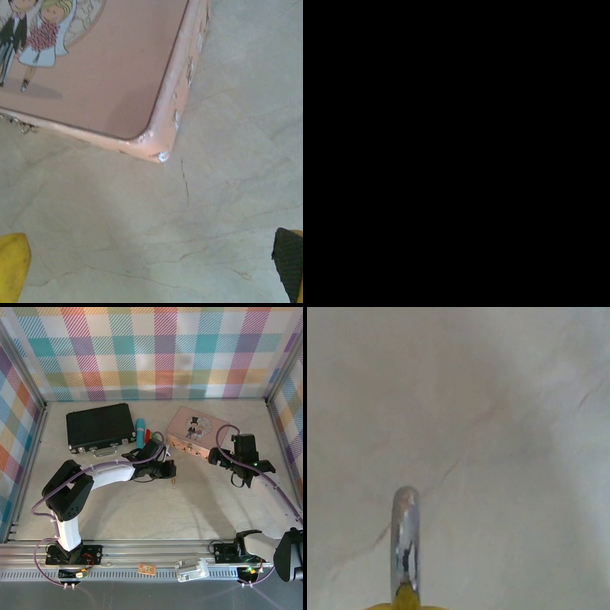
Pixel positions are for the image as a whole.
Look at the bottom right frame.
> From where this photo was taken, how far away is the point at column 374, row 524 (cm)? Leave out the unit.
16.7
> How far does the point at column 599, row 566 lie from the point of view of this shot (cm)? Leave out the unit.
26.9
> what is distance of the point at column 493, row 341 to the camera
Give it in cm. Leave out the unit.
20.8
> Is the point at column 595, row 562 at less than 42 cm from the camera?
Yes
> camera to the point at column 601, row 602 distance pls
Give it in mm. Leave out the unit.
270
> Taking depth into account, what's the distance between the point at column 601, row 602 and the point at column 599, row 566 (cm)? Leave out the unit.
2.0
